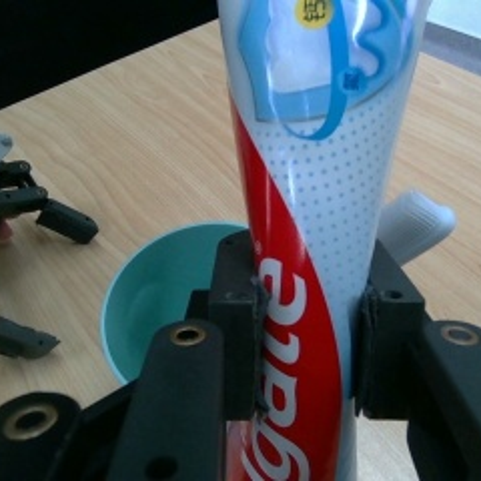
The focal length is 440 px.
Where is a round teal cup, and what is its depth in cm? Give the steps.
Pixel: (169, 269)
Edges: (104, 353), (208, 223)
Size in the image = √((208 − 104)² + (353 − 223)²) = 166 px
Physical size ≈ 7.1 cm
Distance = focal length × physical size ÷ size in the image = 440 × 7.1 ÷ 166 = 18.8 cm
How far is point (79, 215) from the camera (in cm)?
31.4
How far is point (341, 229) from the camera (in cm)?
7.7
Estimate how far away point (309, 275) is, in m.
0.078
